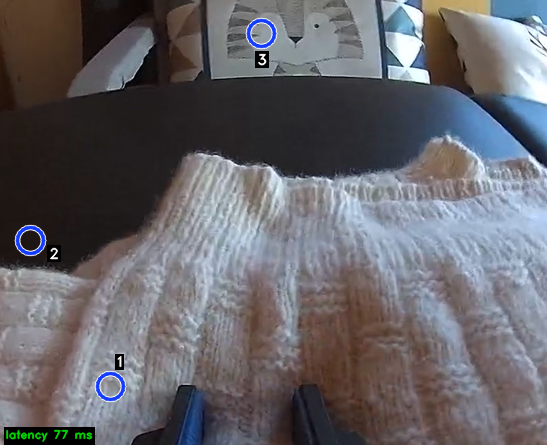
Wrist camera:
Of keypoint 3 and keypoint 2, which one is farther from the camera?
keypoint 3

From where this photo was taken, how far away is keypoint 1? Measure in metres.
0.107 m

